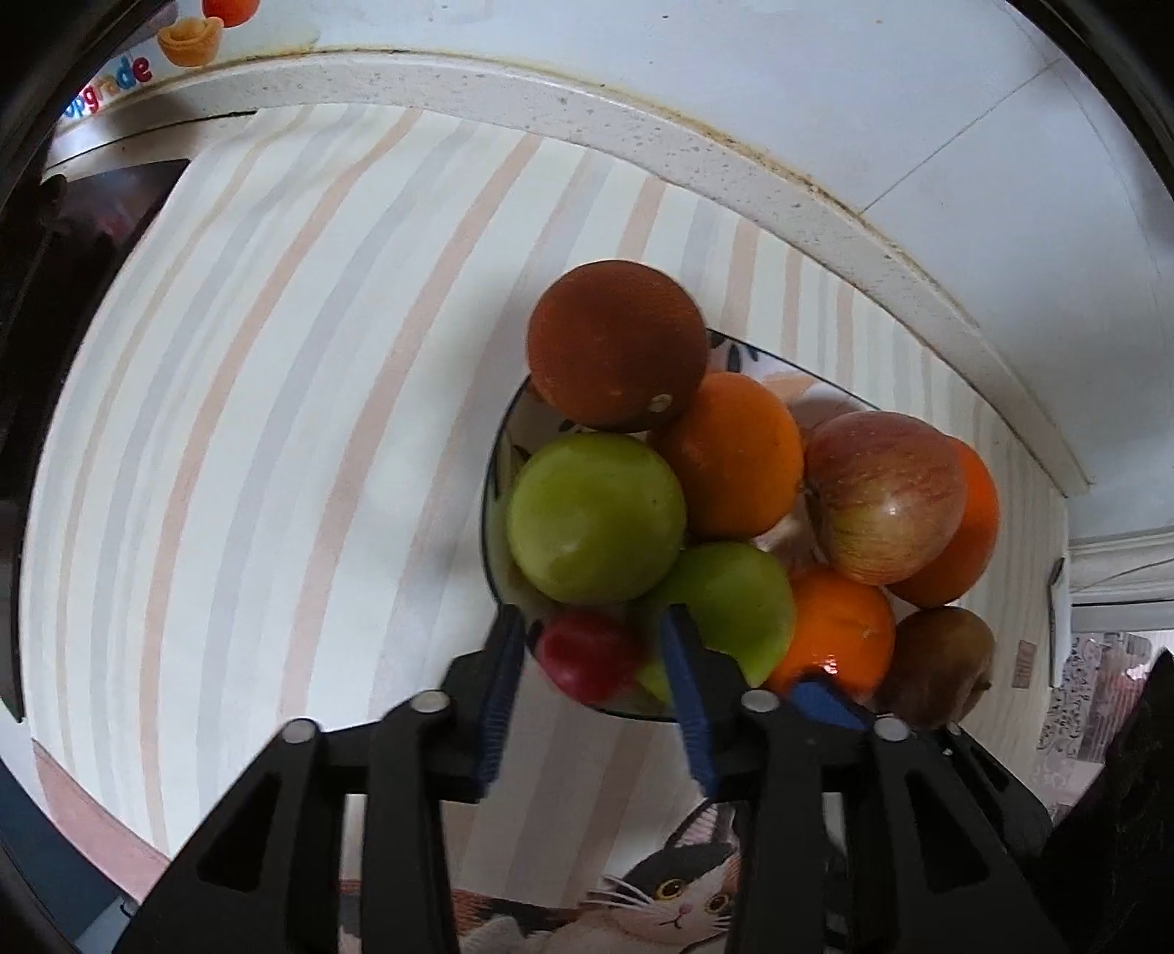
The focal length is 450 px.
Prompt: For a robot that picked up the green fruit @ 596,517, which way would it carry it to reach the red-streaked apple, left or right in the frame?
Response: right

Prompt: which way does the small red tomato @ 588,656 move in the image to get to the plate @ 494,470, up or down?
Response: up

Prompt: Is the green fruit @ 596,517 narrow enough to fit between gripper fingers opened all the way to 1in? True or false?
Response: false

